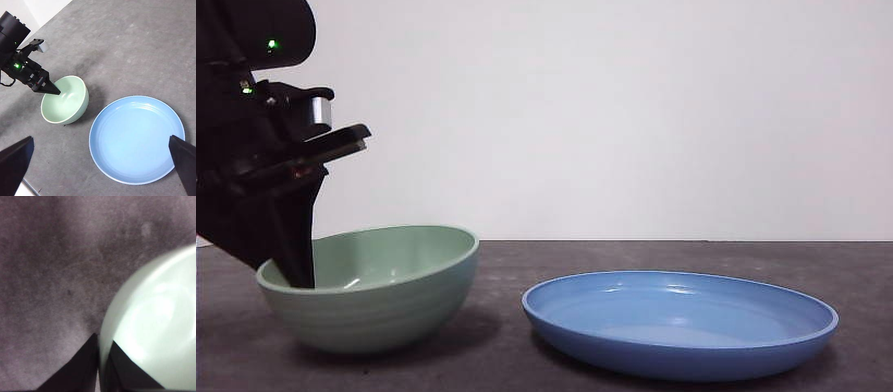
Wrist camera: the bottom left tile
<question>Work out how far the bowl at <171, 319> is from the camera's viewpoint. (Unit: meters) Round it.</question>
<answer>It's 0.15 meters away.</answer>
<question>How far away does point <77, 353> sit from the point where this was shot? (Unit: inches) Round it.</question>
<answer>Around 4 inches.</answer>
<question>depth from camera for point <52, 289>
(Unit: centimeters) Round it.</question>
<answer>Depth: 14 centimeters.</answer>
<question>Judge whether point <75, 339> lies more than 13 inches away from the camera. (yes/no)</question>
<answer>no</answer>
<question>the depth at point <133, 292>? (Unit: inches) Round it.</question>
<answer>Somewhere near 5 inches.</answer>
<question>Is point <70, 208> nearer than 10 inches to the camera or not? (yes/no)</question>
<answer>yes</answer>
